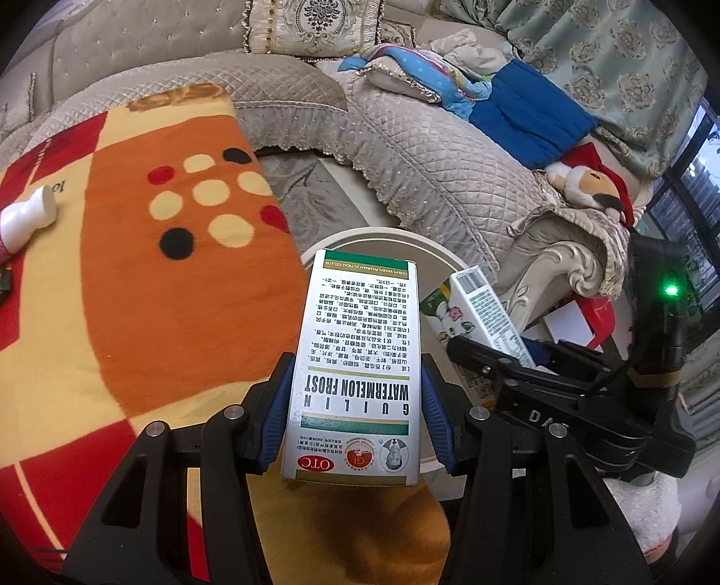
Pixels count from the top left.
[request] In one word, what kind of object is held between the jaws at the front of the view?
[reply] Box
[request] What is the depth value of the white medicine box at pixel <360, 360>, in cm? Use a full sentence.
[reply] Along the camera's viewing axis, the white medicine box at pixel <360, 360> is 10.6 cm out.
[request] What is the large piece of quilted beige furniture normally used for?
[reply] It is used for sitting or lounging on.
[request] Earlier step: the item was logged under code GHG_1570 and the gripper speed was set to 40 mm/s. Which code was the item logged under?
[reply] GHG_1570
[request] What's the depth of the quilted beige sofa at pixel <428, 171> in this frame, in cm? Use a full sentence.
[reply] Relative to the camera, the quilted beige sofa at pixel <428, 171> sits at a depth of 69.8 cm.
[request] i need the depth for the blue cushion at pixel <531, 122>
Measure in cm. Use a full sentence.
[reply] Seen from the camera, the blue cushion at pixel <531, 122> lies at a depth of 69.9 cm.
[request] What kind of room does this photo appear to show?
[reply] A living room
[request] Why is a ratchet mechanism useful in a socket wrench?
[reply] It lets you keep turning a fastener one way without lifting the wrench off and repositioning it.
